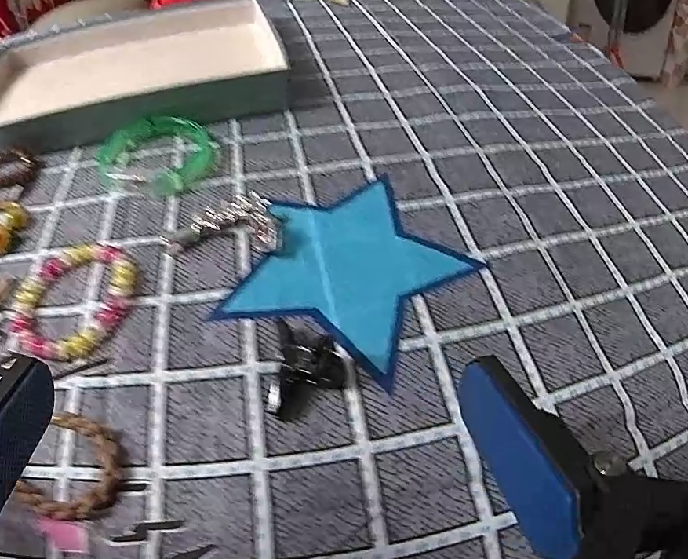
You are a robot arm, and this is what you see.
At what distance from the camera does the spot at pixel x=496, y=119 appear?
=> 33.2 centimetres
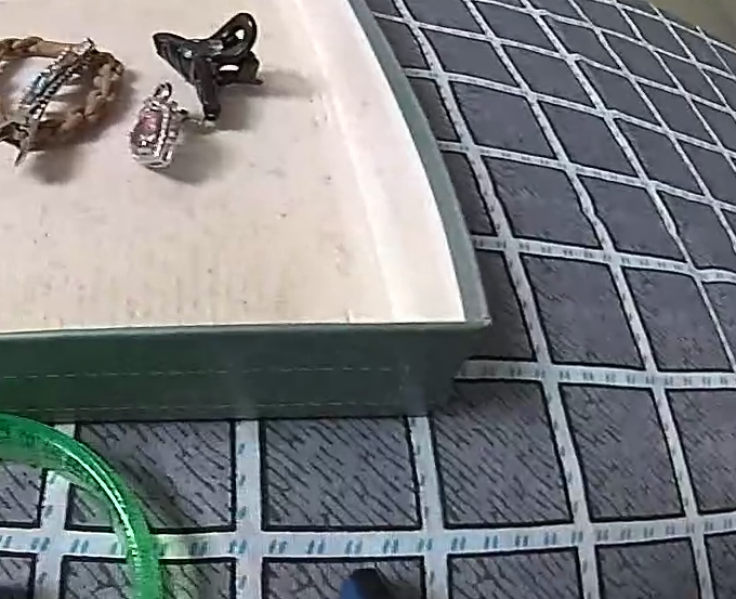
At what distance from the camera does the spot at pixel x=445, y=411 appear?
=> 15.4 centimetres
